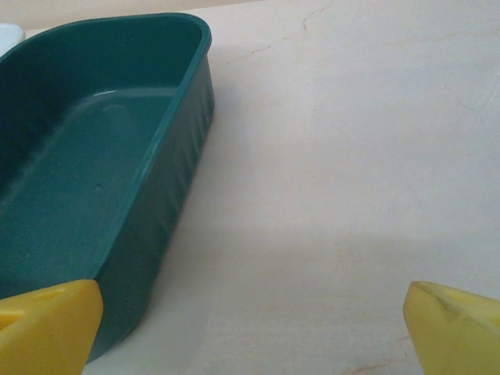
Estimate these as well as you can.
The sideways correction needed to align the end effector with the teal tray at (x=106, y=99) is 13cm to the left.
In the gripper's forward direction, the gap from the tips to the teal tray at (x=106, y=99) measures 22cm.
